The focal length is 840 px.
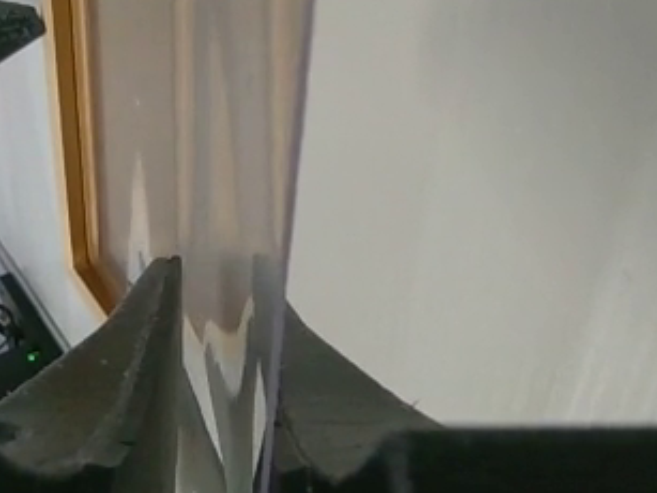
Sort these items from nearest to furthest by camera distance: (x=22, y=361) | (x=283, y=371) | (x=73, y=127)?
(x=283, y=371), (x=73, y=127), (x=22, y=361)

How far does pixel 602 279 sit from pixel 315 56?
0.331 ft

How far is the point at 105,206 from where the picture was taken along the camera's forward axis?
0.413m

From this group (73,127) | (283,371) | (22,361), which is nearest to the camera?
(283,371)

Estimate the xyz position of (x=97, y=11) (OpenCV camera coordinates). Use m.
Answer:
(-0.101, -0.102, 0.348)

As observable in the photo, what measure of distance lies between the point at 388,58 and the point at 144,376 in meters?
0.140

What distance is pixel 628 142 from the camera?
0.554ft

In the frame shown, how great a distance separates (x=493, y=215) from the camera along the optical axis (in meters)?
0.204

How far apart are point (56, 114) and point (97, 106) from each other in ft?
0.075

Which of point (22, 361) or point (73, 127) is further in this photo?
point (22, 361)

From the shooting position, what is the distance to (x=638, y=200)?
17.2cm

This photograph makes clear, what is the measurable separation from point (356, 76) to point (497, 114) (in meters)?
0.049

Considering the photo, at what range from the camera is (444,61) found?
0.200m

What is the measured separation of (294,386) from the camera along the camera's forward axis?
89mm

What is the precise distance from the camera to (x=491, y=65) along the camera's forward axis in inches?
7.45

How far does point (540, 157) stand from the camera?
0.187 meters

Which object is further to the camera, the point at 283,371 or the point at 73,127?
the point at 73,127

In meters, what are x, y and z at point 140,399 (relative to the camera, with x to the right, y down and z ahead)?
(-0.020, 0.016, 0.089)

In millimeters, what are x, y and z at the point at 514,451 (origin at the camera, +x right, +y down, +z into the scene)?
(7, 8, 35)

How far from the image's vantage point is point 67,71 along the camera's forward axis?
0.370 meters

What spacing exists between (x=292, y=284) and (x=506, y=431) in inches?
10.07

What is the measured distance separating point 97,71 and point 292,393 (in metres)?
0.312
